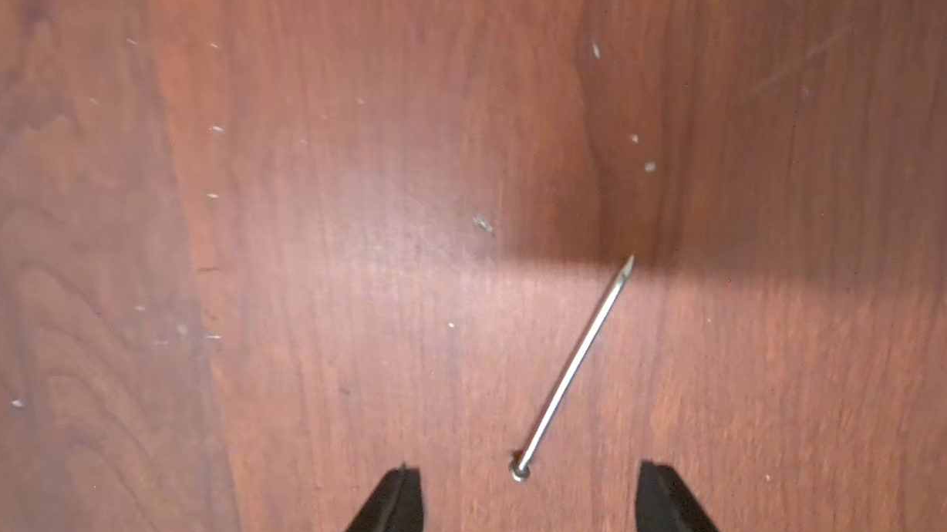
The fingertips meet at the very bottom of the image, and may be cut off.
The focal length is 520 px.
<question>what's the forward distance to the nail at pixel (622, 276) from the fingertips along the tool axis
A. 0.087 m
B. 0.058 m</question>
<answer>B</answer>
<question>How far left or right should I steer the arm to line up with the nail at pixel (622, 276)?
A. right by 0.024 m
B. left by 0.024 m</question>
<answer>A</answer>
